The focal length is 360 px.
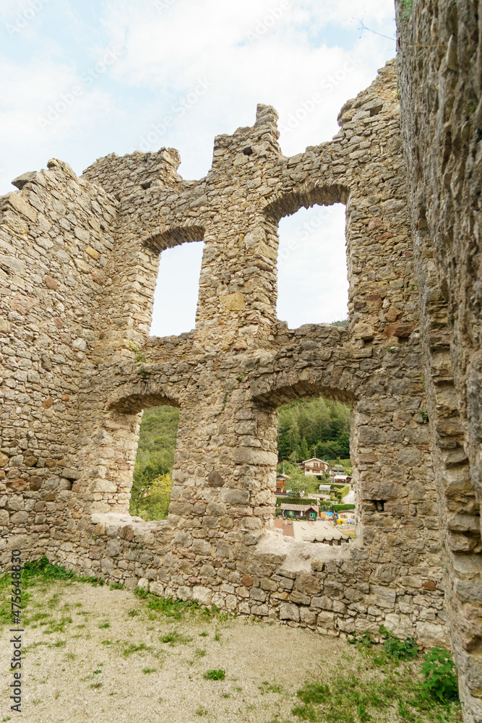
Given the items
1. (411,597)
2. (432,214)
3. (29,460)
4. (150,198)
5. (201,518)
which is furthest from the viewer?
(150,198)

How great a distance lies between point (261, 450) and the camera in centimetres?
511

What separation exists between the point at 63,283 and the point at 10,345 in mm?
1602

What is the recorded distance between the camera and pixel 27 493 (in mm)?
5730

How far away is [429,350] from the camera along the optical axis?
2963 mm

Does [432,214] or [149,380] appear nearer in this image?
[432,214]

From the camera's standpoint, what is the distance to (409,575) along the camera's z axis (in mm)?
3799

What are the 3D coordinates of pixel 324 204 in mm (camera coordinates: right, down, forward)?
(1472, -2761, 6289)

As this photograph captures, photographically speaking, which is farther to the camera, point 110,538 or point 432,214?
point 110,538

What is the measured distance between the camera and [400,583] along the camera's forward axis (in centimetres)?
381

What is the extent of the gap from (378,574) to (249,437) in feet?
7.08

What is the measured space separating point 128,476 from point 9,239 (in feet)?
14.8

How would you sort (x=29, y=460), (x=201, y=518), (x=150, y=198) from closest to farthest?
(x=201, y=518) < (x=29, y=460) < (x=150, y=198)

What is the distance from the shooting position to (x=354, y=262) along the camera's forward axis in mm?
5242

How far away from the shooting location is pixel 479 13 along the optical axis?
1.15 m

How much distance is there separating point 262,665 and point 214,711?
28.4 inches

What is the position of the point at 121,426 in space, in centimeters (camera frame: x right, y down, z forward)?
(-215, 118, 646)

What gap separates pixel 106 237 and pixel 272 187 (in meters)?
3.74

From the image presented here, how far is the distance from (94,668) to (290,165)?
284 inches

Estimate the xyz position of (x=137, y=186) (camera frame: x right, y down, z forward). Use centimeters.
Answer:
(-232, -393, 803)

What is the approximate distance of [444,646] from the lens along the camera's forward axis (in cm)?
346

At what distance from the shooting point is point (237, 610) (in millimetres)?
4324

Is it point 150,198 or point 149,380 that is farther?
point 150,198
